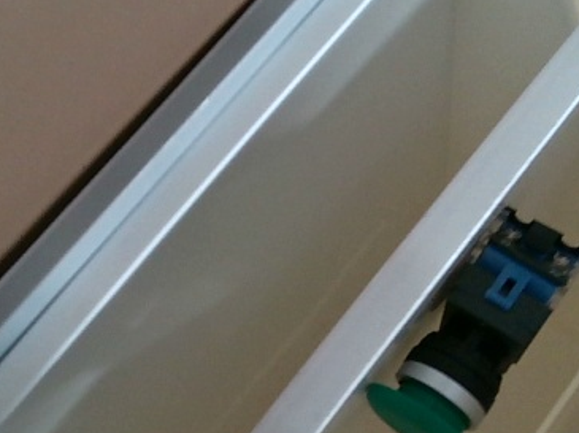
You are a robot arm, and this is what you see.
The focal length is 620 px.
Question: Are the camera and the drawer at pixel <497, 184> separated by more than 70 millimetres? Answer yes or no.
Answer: yes

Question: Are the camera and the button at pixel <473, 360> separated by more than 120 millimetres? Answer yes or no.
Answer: yes

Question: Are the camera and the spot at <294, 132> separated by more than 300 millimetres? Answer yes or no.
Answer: no

